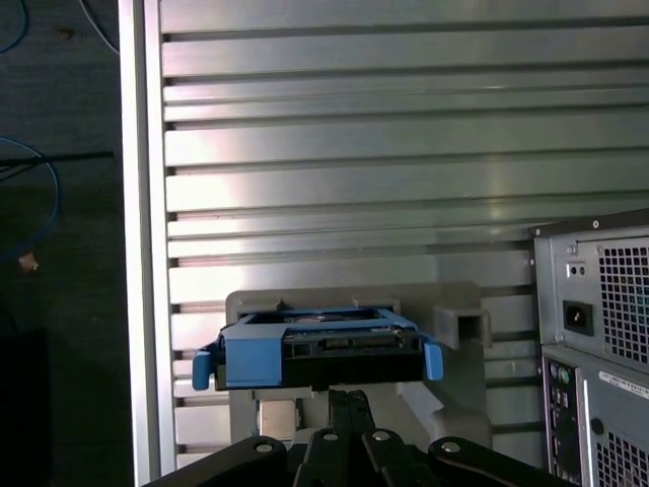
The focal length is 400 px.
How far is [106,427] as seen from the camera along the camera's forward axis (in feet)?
3.683

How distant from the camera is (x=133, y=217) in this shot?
1.124 feet

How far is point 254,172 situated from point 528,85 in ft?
0.843

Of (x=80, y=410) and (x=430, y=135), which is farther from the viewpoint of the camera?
(x=80, y=410)

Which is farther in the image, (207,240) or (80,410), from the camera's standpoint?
(80,410)

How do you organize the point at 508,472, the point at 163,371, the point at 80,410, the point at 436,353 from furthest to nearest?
the point at 80,410
the point at 163,371
the point at 436,353
the point at 508,472

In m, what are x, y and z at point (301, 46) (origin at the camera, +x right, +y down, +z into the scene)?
(-0.020, -0.177, 0.351)

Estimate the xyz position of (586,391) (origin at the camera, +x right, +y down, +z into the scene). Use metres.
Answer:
(0.186, 0.102, 0.282)

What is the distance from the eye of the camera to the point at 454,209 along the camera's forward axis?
351 millimetres

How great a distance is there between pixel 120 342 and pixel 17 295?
0.323 meters

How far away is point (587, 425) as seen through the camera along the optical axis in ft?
0.924

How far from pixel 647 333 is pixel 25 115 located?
1.482m

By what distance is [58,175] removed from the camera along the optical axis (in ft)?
3.765

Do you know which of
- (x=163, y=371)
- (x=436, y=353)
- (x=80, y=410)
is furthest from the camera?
(x=80, y=410)

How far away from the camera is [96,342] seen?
3.706 ft

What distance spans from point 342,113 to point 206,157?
12.5 centimetres

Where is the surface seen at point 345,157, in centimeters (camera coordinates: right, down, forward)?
(1.8, -7.8, 35.0)

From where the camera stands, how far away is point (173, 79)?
1.151ft

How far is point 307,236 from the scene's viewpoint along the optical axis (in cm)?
34.7

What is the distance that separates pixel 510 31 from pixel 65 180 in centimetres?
121.1

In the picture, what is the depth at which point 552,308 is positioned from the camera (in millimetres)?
336

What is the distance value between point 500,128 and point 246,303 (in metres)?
0.269

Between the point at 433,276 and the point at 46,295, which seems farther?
the point at 46,295
